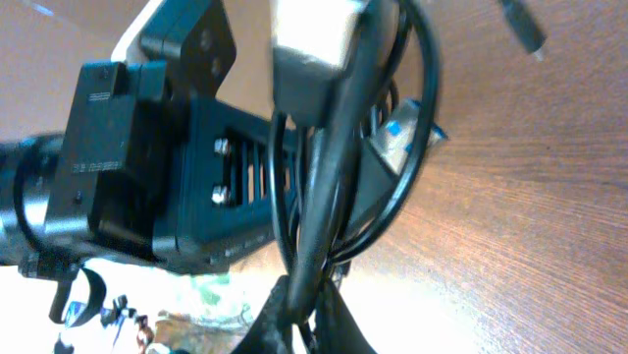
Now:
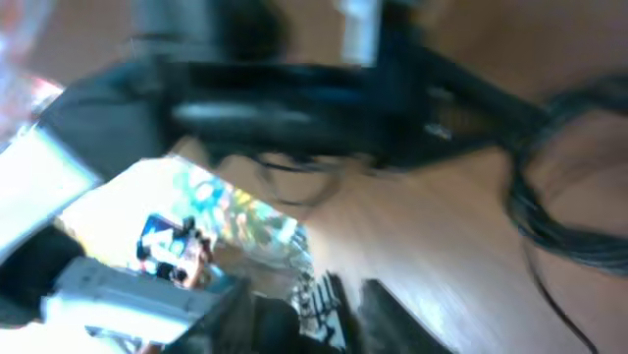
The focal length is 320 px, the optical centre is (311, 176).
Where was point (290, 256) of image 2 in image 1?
[243, 311]
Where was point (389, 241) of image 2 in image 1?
hidden
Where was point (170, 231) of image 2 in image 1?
[98, 317]
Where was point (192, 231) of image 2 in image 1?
[125, 311]
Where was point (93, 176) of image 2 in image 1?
moved
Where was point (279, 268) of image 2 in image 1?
[234, 329]
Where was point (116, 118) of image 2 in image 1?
moved
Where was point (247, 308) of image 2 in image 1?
on the gripper
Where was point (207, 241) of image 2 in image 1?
[144, 318]
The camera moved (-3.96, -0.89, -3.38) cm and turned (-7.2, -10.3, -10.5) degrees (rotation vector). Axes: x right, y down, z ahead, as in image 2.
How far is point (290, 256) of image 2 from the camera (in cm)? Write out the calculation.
Same point in image 1: (243, 311)
Lens distortion: small
Corrected for the turn = (243, 311) rotated by (7.2, 10.3, 10.5) degrees = (285, 255)
Parallax in x = 285 - 290 = -5 px, too small to triangulate
Depth by eye: about 259.0 cm
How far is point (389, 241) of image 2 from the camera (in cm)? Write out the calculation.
Same point in image 1: hidden, so can't triangulate
Depth by eye: about 50.5 cm
